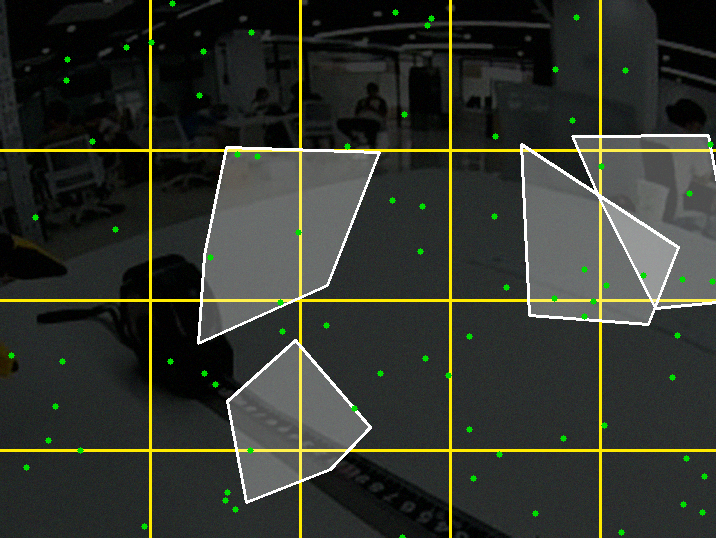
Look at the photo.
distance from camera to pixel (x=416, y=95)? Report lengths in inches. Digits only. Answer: 228.4
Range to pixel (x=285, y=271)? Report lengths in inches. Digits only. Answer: 19.7
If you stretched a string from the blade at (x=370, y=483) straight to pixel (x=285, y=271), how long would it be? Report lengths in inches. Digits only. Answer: 12.3
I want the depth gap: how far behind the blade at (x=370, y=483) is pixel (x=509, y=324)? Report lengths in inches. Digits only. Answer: 6.7
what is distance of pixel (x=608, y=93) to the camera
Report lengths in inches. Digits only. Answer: 146.5
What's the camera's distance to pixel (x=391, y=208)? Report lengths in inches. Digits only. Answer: 28.9
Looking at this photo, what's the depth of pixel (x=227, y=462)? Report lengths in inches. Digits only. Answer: 9.2
